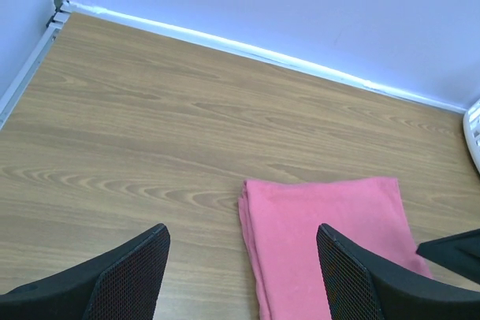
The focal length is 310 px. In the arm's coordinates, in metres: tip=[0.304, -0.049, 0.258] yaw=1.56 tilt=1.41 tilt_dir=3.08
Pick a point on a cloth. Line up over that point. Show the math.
Cloth: at (280, 214)
Going straight down, the gripper lands at: (194, 312)
Gap right in the image: about 0.107 m
Gap up in the image: about 0.132 m
Image right, in the arm's axes = (cos(yaw), sin(yaw)) = (cos(1.56), sin(1.56)) = (0.011, 1.000)
Image up, in the arm's axes = (-sin(yaw), cos(yaw)) = (-1.000, 0.011)
Move = gap right * image right + gap up * image up = 0.107 * (0.011, 1.000) + 0.132 * (-1.000, 0.011) = (-0.131, 0.108) m
Goal = tip + move = (0.304, -0.049) + (-0.131, 0.108) = (0.173, 0.059) m
Distance to move = sqrt((-0.131)^2 + 0.108^2) = 0.170 m
Already lined up (within 0.02 m)? 0.170 >= 0.02, so no
